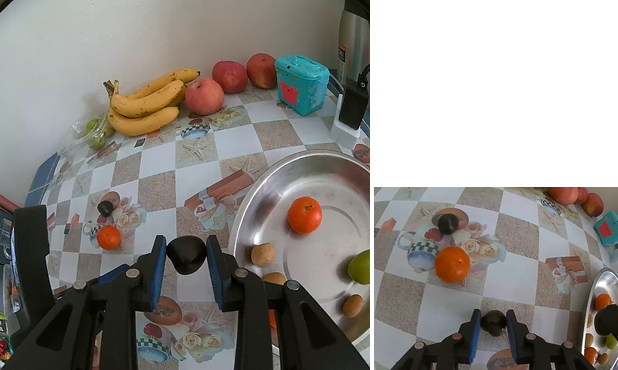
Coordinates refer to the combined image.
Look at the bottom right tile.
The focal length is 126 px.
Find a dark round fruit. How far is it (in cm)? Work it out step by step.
Position in the image: (493, 322)
Edges: (487, 332), (501, 311)
Apparent size = sqrt((501 - 487)^2 + (332 - 311)^2) = 25 px
Actual size: about 2.5 cm
Depth = focal length * actual size / apparent size = 126 * 2.5 / 25 = 12.6 cm
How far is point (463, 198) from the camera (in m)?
0.16
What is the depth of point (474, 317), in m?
0.11
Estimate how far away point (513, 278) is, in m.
0.15
